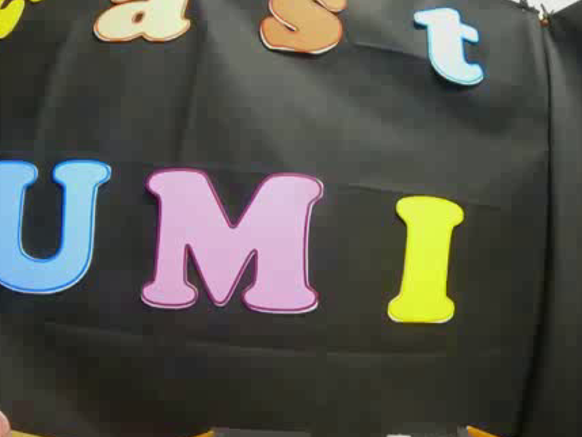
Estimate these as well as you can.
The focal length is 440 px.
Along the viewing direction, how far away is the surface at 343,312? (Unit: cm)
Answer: 95.1
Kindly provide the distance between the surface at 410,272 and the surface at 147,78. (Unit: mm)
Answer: 807
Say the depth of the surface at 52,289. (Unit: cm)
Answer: 90.1
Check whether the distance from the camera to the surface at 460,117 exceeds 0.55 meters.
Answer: Yes
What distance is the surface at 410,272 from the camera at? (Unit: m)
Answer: 0.976
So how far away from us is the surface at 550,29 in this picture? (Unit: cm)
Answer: 109.3
